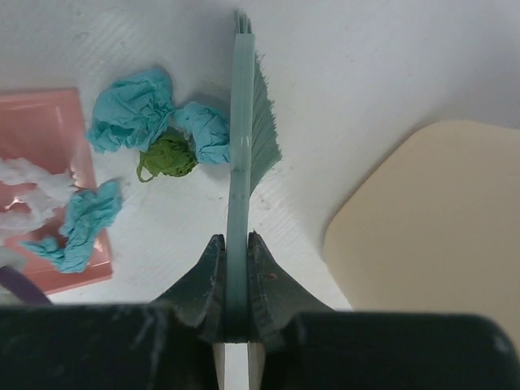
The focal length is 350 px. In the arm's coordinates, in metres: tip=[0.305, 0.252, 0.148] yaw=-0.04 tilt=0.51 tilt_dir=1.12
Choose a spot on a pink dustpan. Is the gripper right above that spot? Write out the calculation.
Pink dustpan: pixel (31, 125)
Going straight down, the gripper lands at: (204, 159)
Gap right in the image ≈ -0.113 m
Gap up in the image ≈ 0.028 m
Image right, in the arm's axes = (cos(yaw), sin(yaw)) = (cos(-0.04), sin(-0.04)) = (0.999, -0.040)
Image up, in the arm's axes = (-sin(yaw), cos(yaw)) = (0.040, 0.999)
Move = gap right × image right + gap up × image up = -0.113 × (0.999, -0.040) + 0.028 × (0.040, 0.999) = (-0.112, 0.032) m
Target = tip + move = (0.305, 0.252) + (-0.112, 0.032) = (0.193, 0.284) m
Length of the move = √((-0.112)² + 0.032²) = 0.116 m
Lined up (within 0.02 m)? 0.116 ≥ 0.02, so no
